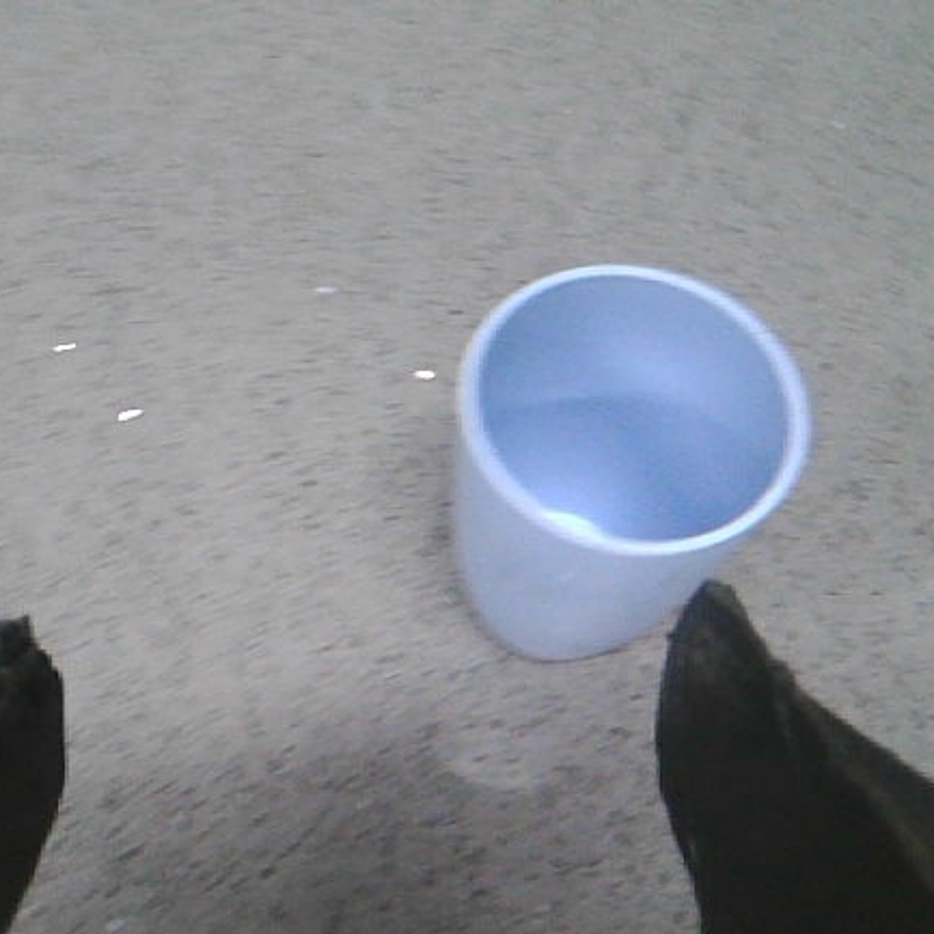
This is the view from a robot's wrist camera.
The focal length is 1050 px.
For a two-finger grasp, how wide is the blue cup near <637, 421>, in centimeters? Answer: approximately 10.0 centimetres
